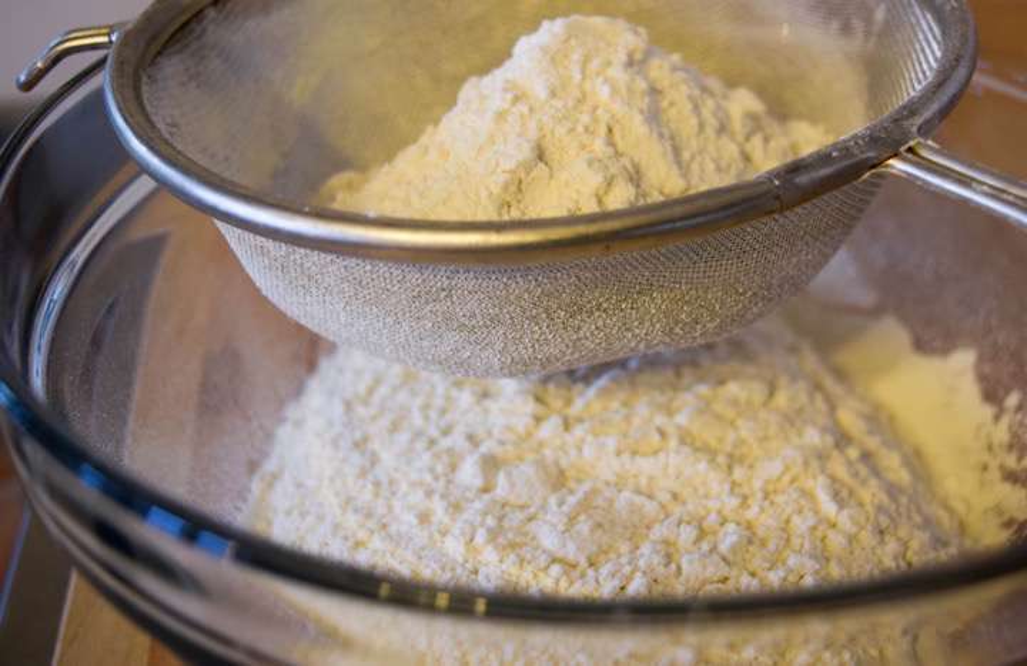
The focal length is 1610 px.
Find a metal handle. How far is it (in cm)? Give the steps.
Location: (66, 50)
Edge pixels: (16, 82), (123, 23)
Size in the image = √((123 − 16)² + (82 − 23)²) = 122 px
Actual size ≈ 2.7 cm
Distance from the camera = focal length × actual size ÷ size in the image = 1610 × 2.7 ÷ 122 = 35.6 cm
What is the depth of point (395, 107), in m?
0.395
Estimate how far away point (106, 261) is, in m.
0.370
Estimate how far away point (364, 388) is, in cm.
39.0
